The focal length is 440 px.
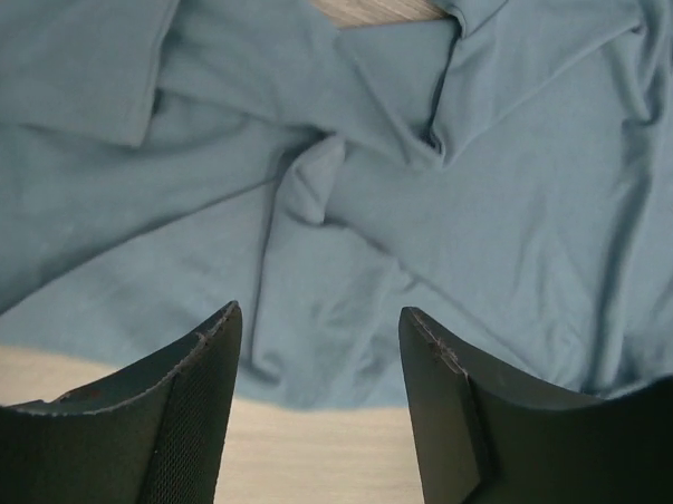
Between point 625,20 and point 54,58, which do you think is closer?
point 54,58

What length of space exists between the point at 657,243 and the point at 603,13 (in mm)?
209

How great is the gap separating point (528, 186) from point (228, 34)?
0.23 metres

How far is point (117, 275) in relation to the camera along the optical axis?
0.835ft

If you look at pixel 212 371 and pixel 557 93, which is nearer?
pixel 212 371

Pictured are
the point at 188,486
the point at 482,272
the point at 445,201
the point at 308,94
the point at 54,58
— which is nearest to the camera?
the point at 188,486

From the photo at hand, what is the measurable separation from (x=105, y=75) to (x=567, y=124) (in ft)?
1.02

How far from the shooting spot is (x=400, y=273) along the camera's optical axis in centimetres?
31.6

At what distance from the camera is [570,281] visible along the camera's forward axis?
37.2cm

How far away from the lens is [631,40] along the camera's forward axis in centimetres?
32.4

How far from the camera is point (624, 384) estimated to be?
0.43 m

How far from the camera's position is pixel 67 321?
253 millimetres

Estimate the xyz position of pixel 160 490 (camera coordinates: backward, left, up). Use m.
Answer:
(-0.074, 0.030, -0.041)

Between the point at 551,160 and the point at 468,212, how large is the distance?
80 millimetres

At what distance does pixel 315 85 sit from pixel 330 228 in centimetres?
8.9

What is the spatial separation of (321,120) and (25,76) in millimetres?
156

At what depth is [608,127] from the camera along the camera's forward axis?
1.120 ft

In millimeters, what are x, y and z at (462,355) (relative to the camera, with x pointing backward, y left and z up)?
(-97, -28, -23)

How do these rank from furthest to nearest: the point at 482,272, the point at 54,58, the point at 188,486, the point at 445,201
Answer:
the point at 482,272
the point at 445,201
the point at 54,58
the point at 188,486

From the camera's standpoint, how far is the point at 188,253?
0.26 metres

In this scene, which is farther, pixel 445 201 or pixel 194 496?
pixel 445 201

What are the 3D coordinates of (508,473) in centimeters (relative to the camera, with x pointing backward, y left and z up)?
(-6.3, -2.5, -3.2)

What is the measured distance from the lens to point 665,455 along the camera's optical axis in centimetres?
3.9
